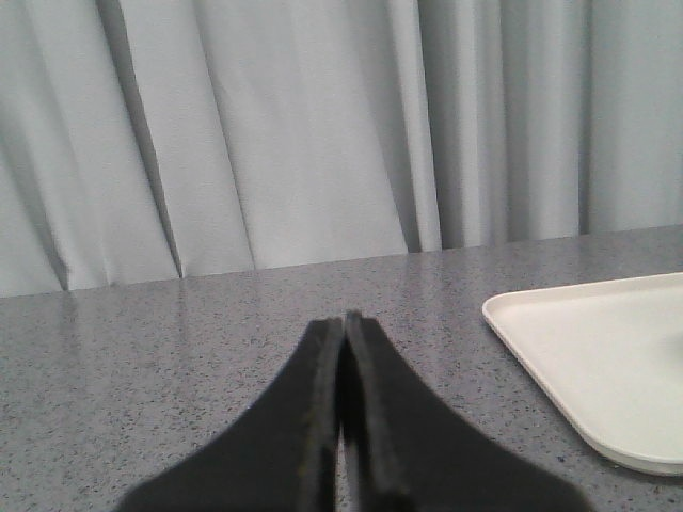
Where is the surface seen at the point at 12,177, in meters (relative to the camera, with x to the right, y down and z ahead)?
(-0.380, -0.063, 0.607)

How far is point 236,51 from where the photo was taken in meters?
0.603

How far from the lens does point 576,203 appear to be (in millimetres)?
667

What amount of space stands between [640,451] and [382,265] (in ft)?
1.218

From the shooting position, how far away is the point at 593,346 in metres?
0.366

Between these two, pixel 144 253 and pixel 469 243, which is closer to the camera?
pixel 144 253

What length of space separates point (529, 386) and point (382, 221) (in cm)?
34.0

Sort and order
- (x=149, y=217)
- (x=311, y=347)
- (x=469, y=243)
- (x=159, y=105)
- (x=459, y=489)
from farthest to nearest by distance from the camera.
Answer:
(x=469, y=243), (x=149, y=217), (x=159, y=105), (x=311, y=347), (x=459, y=489)

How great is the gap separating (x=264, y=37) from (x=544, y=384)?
474 millimetres

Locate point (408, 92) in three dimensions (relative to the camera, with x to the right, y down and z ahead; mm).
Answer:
(77, -165, 617)

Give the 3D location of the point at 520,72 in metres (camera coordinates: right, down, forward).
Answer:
(0.216, -0.194, 0.638)

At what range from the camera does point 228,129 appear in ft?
2.037

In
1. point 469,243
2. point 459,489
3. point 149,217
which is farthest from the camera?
point 469,243

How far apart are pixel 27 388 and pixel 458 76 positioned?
0.534 m

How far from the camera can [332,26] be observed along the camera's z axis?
591 mm

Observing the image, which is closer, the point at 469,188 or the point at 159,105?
the point at 159,105

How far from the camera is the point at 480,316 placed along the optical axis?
441 mm

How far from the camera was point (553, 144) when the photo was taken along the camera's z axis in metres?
0.634

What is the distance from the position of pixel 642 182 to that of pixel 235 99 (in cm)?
50.9

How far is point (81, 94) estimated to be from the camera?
0.579 m

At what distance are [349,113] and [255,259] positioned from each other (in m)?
0.212

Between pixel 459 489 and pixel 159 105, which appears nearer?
pixel 459 489

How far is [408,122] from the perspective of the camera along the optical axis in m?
0.627
